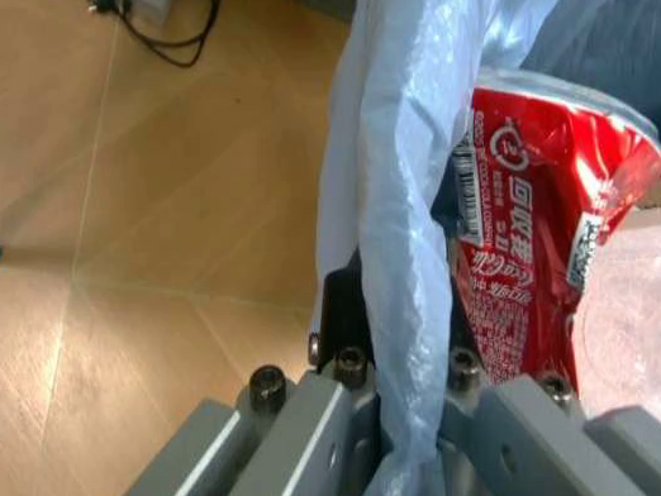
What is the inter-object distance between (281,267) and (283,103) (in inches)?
11.74

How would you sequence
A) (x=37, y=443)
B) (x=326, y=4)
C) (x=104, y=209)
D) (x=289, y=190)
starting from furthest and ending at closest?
(x=326, y=4) > (x=289, y=190) > (x=104, y=209) > (x=37, y=443)

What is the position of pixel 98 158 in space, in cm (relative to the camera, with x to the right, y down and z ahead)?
(-44.4, -12.8, 81.0)

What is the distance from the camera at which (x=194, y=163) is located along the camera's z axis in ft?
2.86

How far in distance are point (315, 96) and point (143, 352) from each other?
573 millimetres

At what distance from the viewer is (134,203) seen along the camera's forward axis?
81.5cm

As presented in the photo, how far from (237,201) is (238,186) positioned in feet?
0.09

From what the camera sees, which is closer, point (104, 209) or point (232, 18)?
point (104, 209)

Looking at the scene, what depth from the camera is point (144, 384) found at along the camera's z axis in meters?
0.75

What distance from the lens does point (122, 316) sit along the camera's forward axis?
0.76m

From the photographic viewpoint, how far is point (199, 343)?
79.8cm

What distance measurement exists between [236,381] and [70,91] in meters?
0.53

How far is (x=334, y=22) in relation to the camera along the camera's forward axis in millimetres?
1075

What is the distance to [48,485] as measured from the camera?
67.7 centimetres

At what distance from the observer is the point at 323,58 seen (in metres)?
1.04

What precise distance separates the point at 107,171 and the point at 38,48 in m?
0.22

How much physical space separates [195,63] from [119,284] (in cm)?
39.2

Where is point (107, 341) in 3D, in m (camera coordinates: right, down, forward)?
(-0.397, 0.124, 0.747)

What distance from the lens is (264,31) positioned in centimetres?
99.8

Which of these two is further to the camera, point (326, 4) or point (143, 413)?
point (326, 4)

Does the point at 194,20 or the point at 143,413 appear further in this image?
the point at 194,20

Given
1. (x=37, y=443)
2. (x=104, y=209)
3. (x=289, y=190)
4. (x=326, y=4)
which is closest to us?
(x=37, y=443)

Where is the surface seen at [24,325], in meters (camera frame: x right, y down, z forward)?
(-0.515, 0.099, 0.714)
